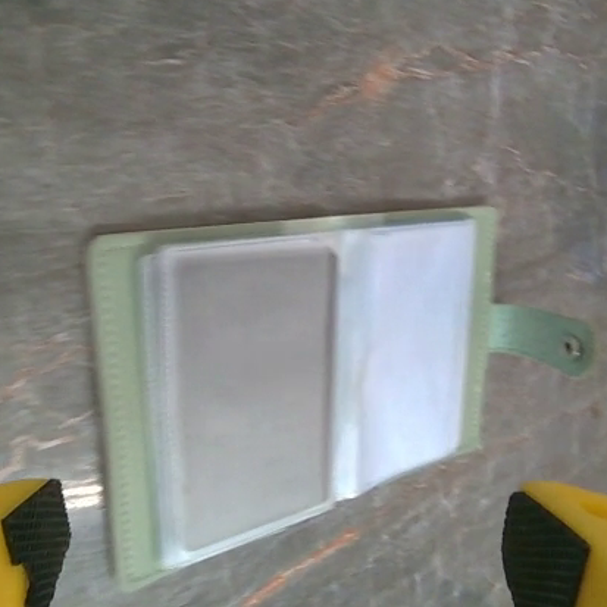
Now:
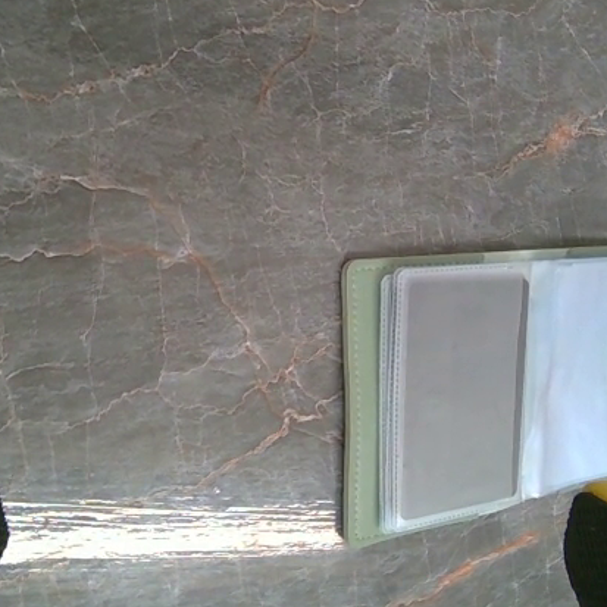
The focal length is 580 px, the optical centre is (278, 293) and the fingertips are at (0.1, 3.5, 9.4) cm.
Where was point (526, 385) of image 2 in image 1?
[337, 376]
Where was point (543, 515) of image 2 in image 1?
[364, 509]
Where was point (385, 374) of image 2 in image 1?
[154, 381]
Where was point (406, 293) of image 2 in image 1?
[174, 277]
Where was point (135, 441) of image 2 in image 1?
out of view
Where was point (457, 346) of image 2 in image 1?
[248, 337]
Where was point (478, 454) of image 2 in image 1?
[280, 462]
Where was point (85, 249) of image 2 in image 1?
out of view
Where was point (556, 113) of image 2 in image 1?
[372, 49]
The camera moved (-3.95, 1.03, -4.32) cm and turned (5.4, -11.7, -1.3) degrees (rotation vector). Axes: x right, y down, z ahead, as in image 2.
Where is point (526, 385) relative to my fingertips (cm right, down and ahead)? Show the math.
In image 1: (337, 376)
Lens distortion: small
Corrected for the turn = (337, 376) rotated by (-5.4, 11.7, 1.3) degrees = (461, 441)
Parallax in x = 461 - 526 = -65 px
Pixels from centre = 461 - 278 = 183 px
Depth = (focal length * move right - pixels from centre * move ahead) / parallax = (580 * (-3.95) - 183 * (-4.32)) / (-65) = (-2291 - (-790.56)) / (-65) = -1500.44 / (-65) = 23.1 cm
Right of the camera = (x - centre x) * depth / focal length = (526 - 278) * 23.1 / 580 = 9.9 cm
Down from the camera = (y - centre y) * depth / focal length = (385 - 293) * 23.1 / 580 = 3.7 cm
From the fingertips = (right, down, depth) - fingertips = (9.9, 3.7, 23.1) - (0.1, 3.5, 9.4) = (9.8, 0.2, 13.7) cm
Would closing now pinch that exact spot? no
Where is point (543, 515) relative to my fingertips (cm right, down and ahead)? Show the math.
In image 1: (364, 509)
Lens distortion: small
Corrected for the turn = (364, 509) rotated by (-5.4, 11.7, 1.3) degrees = (491, 591)
Parallax in y = 591 - 515 = 76 px
Pixels from centre = 591 - 293 = 298 px
Depth = (focal length * move down - pixels from centre * move ahead) / parallax = (580 * 1.03 - 298 * (-4.32)) / 76 = (597.4 - (-1287.36)) / 76 = 1884.76 / 76 = 24.8 cm
Right of the camera = (x - centre x) * depth / focal length = (543 - 278) * 24.8 / 580 = 11.3 cm
Down from the camera = (y - centre y) * depth / focal length = (515 - 293) * 24.8 / 580 = 9.5 cm
From the fingertips = (right, down, depth) - fingertips = (11.3, 9.5, 24.8) - (0.1, 3.5, 9.4) = (11.2, 6.0, 15.4) cm
Would closing now pinch that exact spot? no
